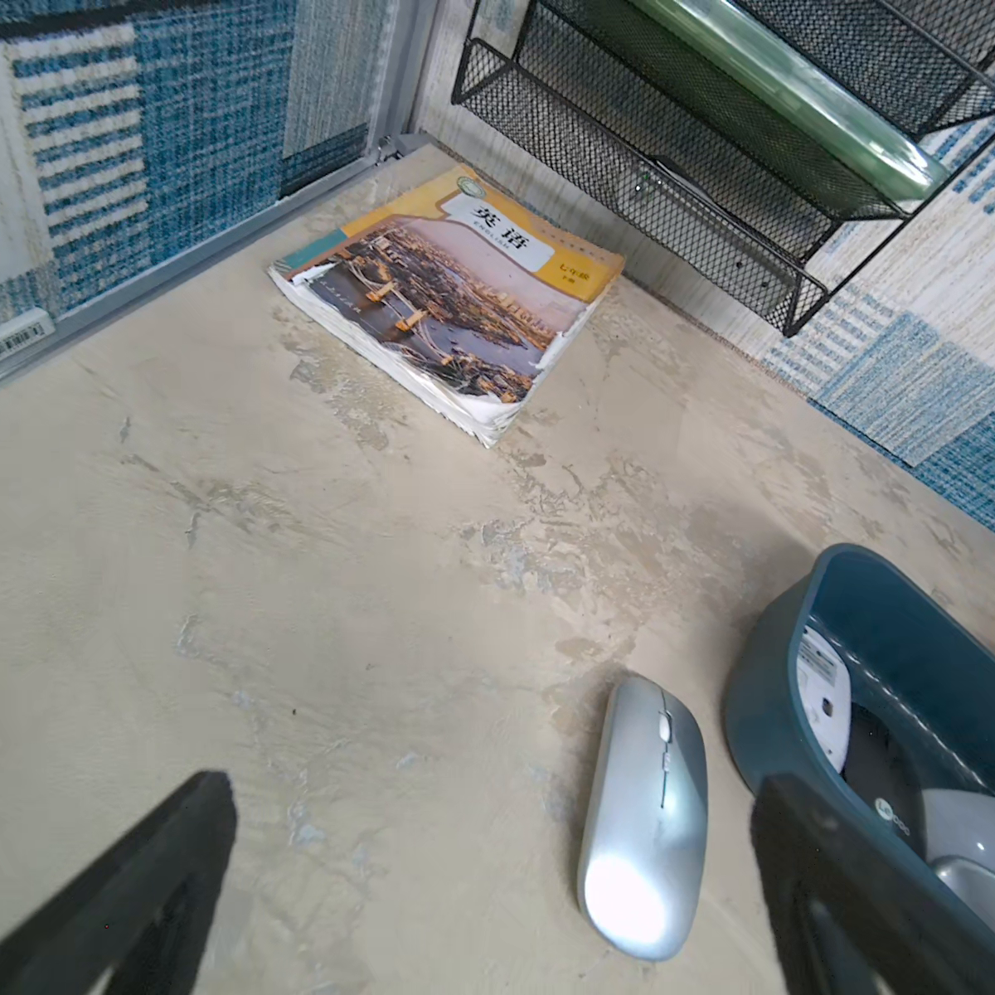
1. How far forward along the gripper's pointing direction does the silver-grey mouse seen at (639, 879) sit relative to the gripper's fingertips?
72mm
2. Need to align with the silver-grey mouse: what's my horizontal and vertical correction?
right 56mm, then down 149mm
